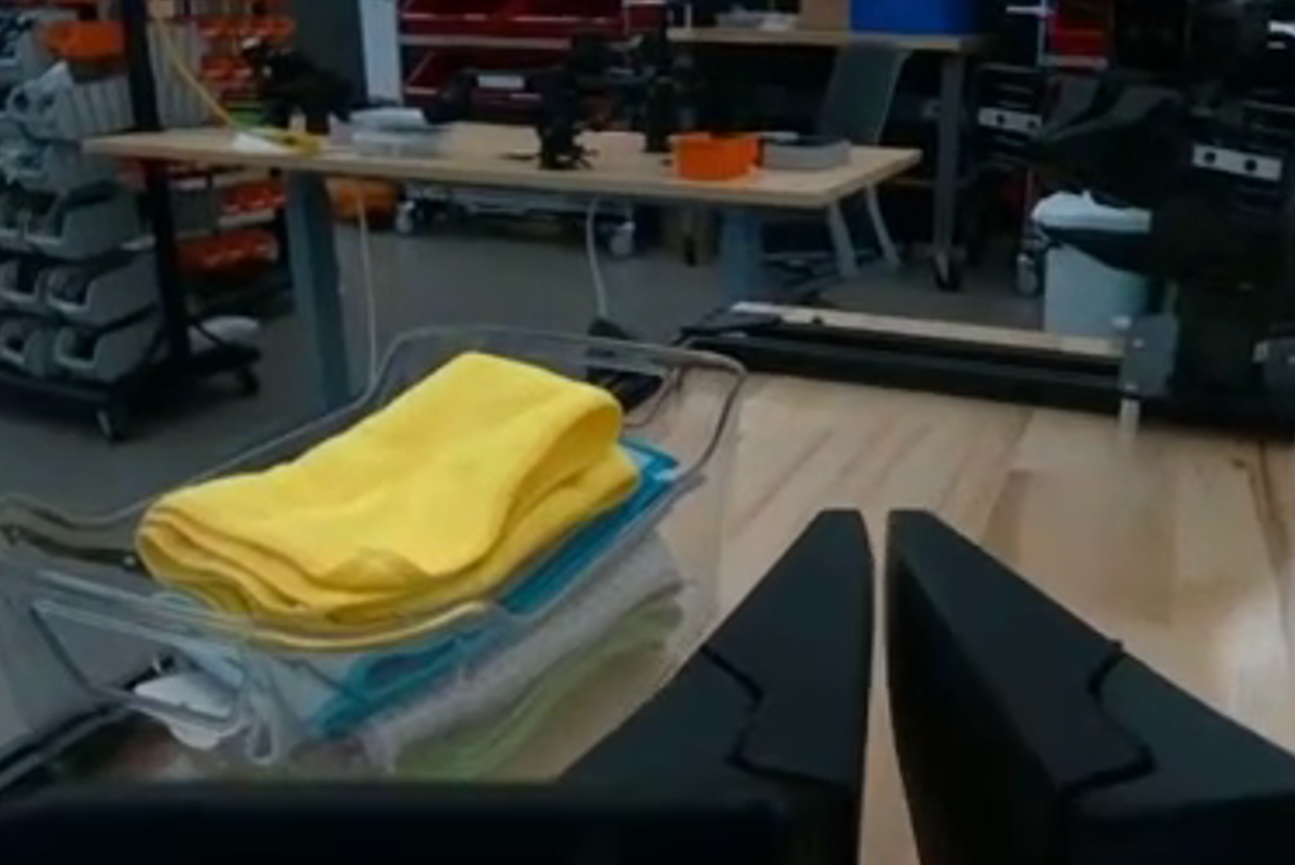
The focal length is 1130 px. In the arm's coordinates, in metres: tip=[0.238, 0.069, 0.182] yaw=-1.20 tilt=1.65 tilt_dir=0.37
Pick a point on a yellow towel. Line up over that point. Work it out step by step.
Yellow towel: at (400, 495)
Going straight down, the gripper lands: below the image
Error right in the image ≈ -0.147 m
Error up in the image ≈ 0.275 m
Image right, in the arm's axes = (cos(yaw), sin(yaw)) = (cos(-1.20), sin(-1.20)) = (0.362, -0.932)
Image up, in the arm's axes = (-sin(yaw), cos(yaw)) = (0.932, 0.362)
Move = error right × image right + error up × image up = -0.147 × (0.362, -0.932) + 0.275 × (0.932, 0.362) = (0.203, 0.237) m
Goal = tip + move = (0.238, 0.069) + (0.203, 0.237) = (0.441, 0.306) m
Length of the move = √(0.203² + 0.237²) = 0.312 m
Already lined up (within 0.02 m)? 0.312 ≥ 0.02, so no
